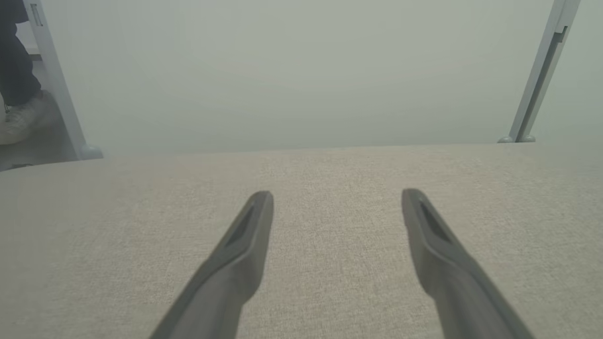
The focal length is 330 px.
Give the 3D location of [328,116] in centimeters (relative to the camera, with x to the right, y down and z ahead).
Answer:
(5.6, -11.0, 67.3)

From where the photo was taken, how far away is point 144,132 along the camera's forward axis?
0.666 meters

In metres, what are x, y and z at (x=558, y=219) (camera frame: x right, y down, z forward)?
(0.231, 0.046, 0.268)

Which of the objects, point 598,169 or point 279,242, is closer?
point 279,242

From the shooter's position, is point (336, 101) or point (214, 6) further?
point (336, 101)

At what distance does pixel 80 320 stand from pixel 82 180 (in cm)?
19.4

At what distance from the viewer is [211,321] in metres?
0.070

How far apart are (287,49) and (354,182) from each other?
36.5 cm

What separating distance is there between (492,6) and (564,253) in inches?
21.21

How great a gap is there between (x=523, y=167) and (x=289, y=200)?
27.6 centimetres

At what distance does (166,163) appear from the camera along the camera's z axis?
1.274ft

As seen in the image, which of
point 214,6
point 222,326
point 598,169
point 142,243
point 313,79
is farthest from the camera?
point 313,79

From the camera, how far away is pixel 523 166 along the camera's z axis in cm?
35.5

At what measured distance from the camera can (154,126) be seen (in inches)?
26.03

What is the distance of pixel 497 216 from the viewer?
0.899 feet

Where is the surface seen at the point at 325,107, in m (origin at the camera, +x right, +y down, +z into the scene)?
(0.048, -0.126, 0.663)

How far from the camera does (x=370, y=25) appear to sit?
58.3 cm

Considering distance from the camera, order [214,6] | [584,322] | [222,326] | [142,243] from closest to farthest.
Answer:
[222,326]
[584,322]
[142,243]
[214,6]

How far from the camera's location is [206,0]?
54.1cm

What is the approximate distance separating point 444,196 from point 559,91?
63.0 centimetres

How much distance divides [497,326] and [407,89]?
65.4 cm

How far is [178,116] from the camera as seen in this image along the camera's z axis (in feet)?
2.143

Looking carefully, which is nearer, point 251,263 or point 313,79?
point 251,263
